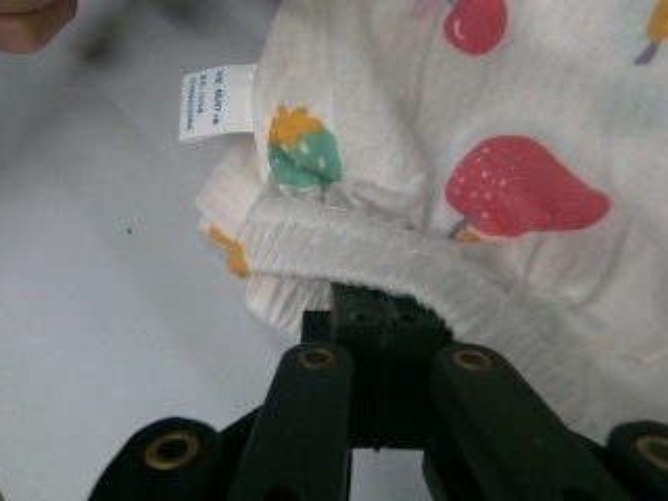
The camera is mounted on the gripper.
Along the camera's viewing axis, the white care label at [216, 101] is 5.0 in out.
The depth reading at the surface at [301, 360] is 2.7 in.
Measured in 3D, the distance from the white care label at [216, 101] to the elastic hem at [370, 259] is 2.9 in.
